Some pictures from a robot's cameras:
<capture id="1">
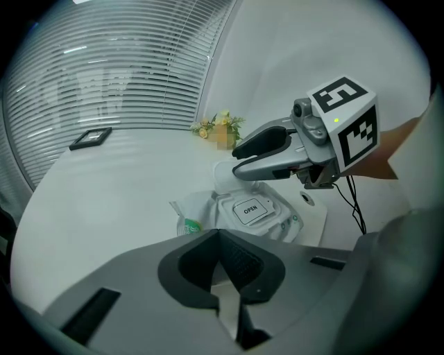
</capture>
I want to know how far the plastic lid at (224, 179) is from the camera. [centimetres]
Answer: 14.7 centimeters
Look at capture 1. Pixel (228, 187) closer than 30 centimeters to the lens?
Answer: Yes
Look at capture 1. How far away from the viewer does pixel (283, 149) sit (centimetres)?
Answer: 11.7 centimeters
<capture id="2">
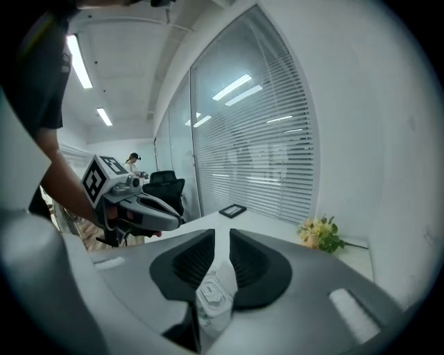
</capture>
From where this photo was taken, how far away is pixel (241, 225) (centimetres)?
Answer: 54.9 centimeters
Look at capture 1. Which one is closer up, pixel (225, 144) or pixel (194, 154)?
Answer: Pixel (194, 154)
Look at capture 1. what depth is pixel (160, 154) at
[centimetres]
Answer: 26.5 centimeters
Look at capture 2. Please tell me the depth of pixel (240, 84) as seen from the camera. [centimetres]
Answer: 60.2 centimeters
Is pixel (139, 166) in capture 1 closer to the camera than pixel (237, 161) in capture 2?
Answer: Yes
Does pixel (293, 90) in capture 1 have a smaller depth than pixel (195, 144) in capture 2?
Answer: Yes
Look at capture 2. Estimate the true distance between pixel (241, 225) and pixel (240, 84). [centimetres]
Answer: 92.7 centimeters
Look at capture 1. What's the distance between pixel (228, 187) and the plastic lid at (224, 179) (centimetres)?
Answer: 1.1 centimeters
